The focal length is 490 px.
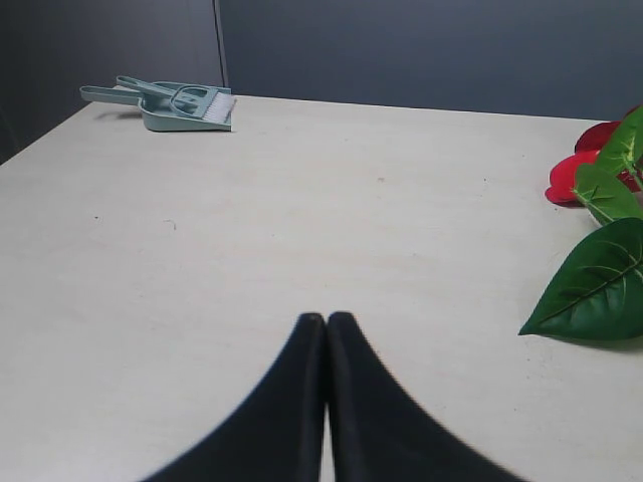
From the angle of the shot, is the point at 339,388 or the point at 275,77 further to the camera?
the point at 275,77

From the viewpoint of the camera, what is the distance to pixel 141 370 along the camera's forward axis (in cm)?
30.8

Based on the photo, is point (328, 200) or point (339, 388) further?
point (328, 200)

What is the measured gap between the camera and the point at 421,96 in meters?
0.757

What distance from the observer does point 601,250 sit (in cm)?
33.3

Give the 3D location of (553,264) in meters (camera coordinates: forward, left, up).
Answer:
(0.396, -0.185, -0.037)

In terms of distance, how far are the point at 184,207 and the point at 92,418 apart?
20.9 cm

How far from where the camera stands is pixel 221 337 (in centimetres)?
32.9

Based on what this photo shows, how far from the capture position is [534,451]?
27.0cm

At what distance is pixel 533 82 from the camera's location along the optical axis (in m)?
0.724

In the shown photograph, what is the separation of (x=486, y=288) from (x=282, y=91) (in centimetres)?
52.0

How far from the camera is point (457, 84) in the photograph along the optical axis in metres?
0.740

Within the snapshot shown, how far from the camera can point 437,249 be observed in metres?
0.408

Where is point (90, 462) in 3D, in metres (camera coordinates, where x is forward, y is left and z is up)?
(0.261, 0.120, -0.128)

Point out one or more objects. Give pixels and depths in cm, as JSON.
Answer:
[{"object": "dustpan", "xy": [176, 105], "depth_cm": 58.9}]

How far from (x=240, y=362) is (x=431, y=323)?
131mm

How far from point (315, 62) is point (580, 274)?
53.0 cm

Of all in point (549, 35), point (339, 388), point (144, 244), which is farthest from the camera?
point (549, 35)
